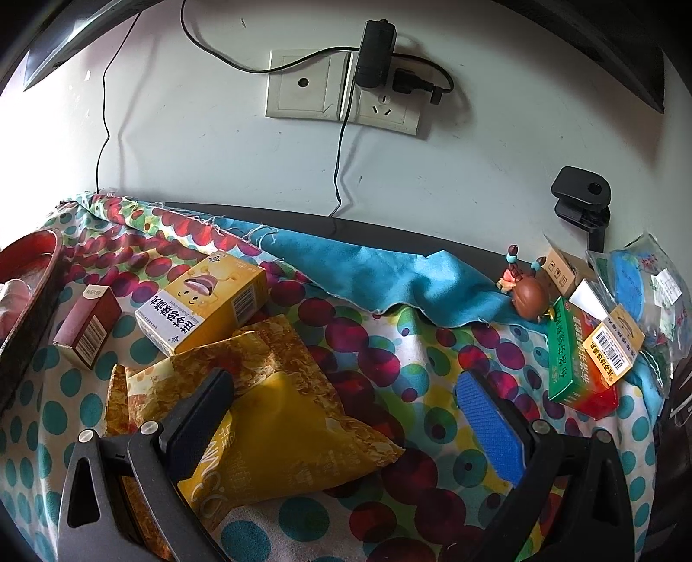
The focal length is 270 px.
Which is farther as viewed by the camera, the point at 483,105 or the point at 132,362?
the point at 483,105

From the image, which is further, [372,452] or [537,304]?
[537,304]

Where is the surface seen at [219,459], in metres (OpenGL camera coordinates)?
(-0.050, -0.066, -0.083)

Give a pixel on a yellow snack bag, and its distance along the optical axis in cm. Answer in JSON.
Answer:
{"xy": [277, 424], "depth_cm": 9.7}

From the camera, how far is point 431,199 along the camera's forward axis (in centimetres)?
29.4

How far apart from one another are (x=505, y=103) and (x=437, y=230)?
0.618 ft

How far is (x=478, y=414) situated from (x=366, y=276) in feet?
0.527

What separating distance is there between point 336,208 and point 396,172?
0.276 ft

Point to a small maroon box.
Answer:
(87, 324)

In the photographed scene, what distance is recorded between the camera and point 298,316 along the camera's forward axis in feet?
0.620

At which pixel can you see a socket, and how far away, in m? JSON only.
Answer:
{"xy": [384, 114], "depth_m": 0.230}

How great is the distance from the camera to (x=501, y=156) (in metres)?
0.242

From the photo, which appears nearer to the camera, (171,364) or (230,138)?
(171,364)

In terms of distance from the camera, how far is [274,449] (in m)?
0.092

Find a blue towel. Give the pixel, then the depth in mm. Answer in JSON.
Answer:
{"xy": [389, 277], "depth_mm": 234}

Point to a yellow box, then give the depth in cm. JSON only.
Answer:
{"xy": [203, 303], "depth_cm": 14.7}

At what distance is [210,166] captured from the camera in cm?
28.6

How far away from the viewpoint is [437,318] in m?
0.200

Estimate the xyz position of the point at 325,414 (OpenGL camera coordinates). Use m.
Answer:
(-0.008, -0.054, -0.111)

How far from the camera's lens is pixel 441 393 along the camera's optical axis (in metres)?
0.153

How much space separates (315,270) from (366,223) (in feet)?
0.420

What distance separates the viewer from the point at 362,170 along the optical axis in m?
0.281

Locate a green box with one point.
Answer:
[575,363]
